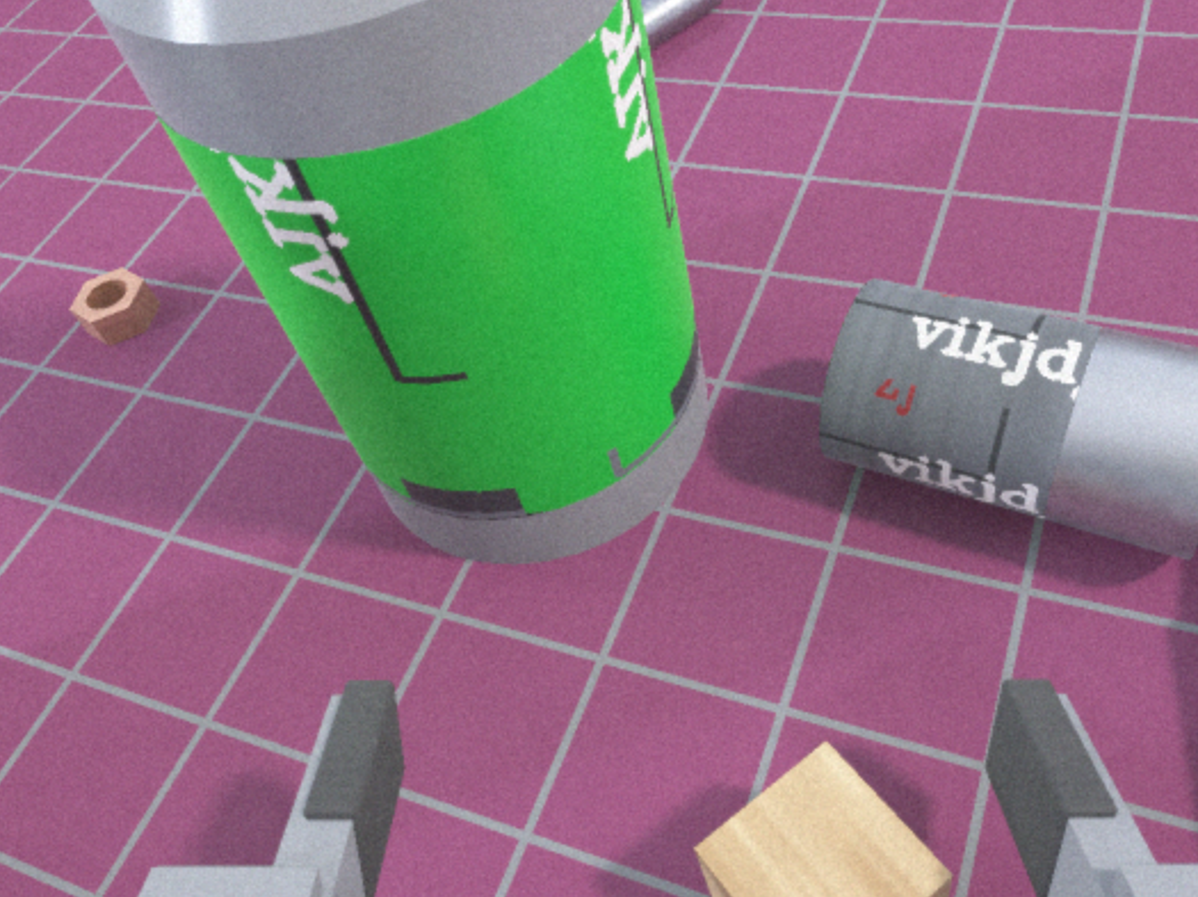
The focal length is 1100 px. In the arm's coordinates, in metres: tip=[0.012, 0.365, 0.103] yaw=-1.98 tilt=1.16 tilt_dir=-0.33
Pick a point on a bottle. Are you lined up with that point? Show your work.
Bottle: pixel (425, 149)
Going straight down, the gripper lands at: (719, 806)
Offset right in the picture ≈ -0.023 m
Offset up in the picture ≈ 0.049 m
Picture right, in the arm's axes = (cos(yaw), sin(yaw)) = (cos(-1.98), sin(-1.98)) = (-0.398, -0.917)
Picture up, in the arm's axes = (-sin(yaw), cos(yaw)) = (0.917, -0.398)
Move = offset right * picture right + offset up * picture up = -0.023 * (-0.398, -0.917) + 0.049 * (0.917, -0.398) = (0.054, 0.002) m
New position = tip + move = (0.012, 0.365) + (0.054, 0.002) = (0.066, 0.367) m
Distance to move = sqrt(0.054^2 + 0.002^2) = 0.054 m
Lined up (within 0.02 m)? 0.054 >= 0.02, so no
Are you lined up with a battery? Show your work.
Battery: pixel (1037, 414)
Going straight down, the gripper lands at: (719, 806)
Offset right in the picture ≈ 0.055 m
Offset up in the picture ≈ 0.047 m
Picture right, in the arm's axes = (cos(yaw), sin(yaw)) = (cos(-1.98), sin(-1.98)) = (-0.398, -0.917)
Picture up, in the arm's axes = (-sin(yaw), cos(yaw)) = (0.917, -0.398)
Move = offset right * picture right + offset up * picture up = 0.055 * (-0.398, -0.917) + 0.047 * (0.917, -0.398) = (0.021, -0.069) m
New position = tip + move = (0.012, 0.365) + (0.021, -0.069) = (0.033, 0.296) m
Distance to move = sqrt(0.021^2 + (-0.069)^2) = 0.072 m
Lined up (within 0.02 m)? 0.072 >= 0.02, so no
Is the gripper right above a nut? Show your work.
Nut: pixel (115, 306)
Going straight down, the gripper lands at: (719, 806)
Offset right in the picture ≈ -0.135 m
Offset up in the picture ≈ 0.125 m
Picture right, in the arm's axes = (cos(yaw), sin(yaw)) = (cos(-1.98), sin(-1.98)) = (-0.398, -0.917)
Picture up, in the arm's axes = (-sin(yaw), cos(yaw)) = (0.917, -0.398)
Move = offset right * picture right + offset up * picture up = -0.135 * (-0.398, -0.917) + 0.125 * (0.917, -0.398) = (0.168, 0.074) m
New position = tip + move = (0.012, 0.365) + (0.168, 0.074) = (0.180, 0.439) m
Distance to move = sqrt(0.168^2 + 0.074^2) = 0.184 m
Lined up (within 0.02 m)? 0.184 >= 0.02, so no
